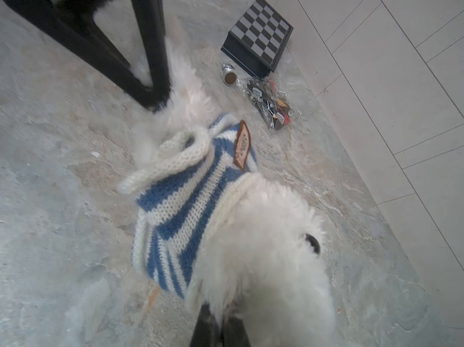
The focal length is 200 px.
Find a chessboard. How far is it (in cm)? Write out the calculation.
Pixel: (254, 44)
Opposite edges: (238, 21), (280, 56)
Apparent span = sqrt((280 - 238)**2 + (56 - 21)**2) = 55 px
Real span ~ 12.3 cm
Distance from the camera = focal length * real span / apparent span = 200 * 12.3 / 55 = 44.7 cm
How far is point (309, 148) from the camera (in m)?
0.464
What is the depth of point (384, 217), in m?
0.529
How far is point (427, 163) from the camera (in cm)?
44.3
